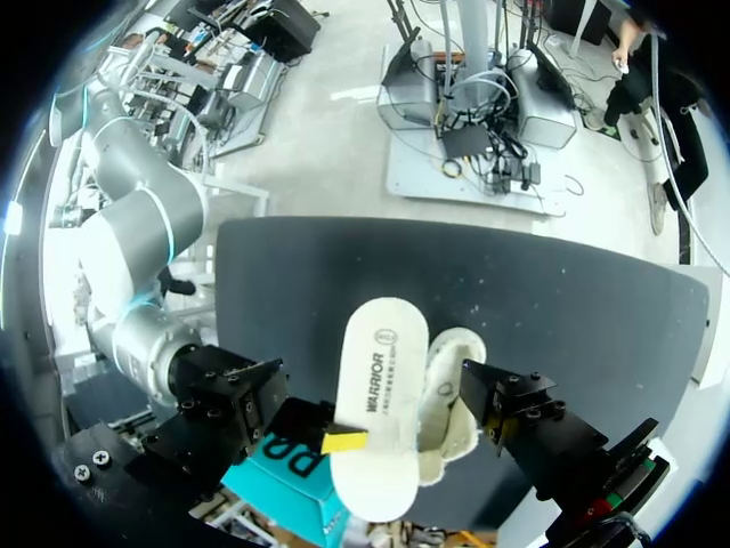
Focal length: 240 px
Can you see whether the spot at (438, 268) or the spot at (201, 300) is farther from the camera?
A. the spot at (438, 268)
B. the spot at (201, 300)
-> B
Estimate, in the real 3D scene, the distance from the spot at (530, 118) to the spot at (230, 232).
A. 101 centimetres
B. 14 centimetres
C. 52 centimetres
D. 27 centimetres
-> A
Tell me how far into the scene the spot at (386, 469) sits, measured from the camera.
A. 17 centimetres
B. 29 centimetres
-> A
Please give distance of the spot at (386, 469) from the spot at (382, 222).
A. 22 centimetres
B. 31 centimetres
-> B
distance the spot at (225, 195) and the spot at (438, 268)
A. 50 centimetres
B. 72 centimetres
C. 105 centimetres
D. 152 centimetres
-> D
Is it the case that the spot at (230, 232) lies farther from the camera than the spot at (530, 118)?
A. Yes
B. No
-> B
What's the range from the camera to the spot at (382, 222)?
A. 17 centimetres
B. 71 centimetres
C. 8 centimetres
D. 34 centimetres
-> D
